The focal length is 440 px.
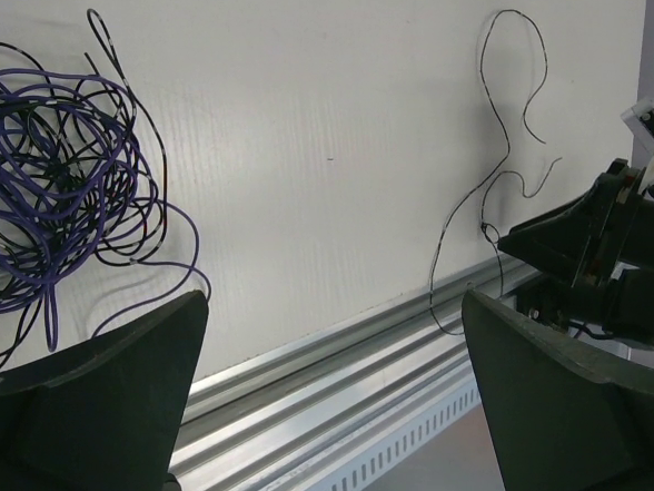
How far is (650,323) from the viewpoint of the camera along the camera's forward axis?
0.454 m

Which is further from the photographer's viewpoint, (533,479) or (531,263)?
(531,263)

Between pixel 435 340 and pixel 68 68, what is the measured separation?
0.364 m

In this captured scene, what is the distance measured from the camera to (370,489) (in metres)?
0.408

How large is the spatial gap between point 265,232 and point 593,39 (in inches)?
20.25

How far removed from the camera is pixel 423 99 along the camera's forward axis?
366 mm

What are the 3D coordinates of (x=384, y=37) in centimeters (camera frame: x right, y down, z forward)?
(4.2, -15.8, 33.1)

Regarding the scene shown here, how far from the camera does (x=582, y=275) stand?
0.376 metres

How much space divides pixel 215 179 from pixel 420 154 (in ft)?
0.613

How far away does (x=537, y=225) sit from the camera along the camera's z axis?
15.53 inches

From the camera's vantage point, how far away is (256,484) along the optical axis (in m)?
0.324

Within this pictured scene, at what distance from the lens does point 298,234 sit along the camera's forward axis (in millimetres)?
310

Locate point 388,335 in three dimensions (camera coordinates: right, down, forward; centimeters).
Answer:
(5.2, 8.1, 38.6)

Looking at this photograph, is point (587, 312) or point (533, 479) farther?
point (587, 312)

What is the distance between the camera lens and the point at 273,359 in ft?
1.036

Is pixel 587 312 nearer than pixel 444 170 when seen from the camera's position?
No

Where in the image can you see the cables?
(46, 186)

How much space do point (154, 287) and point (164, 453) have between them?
0.516ft
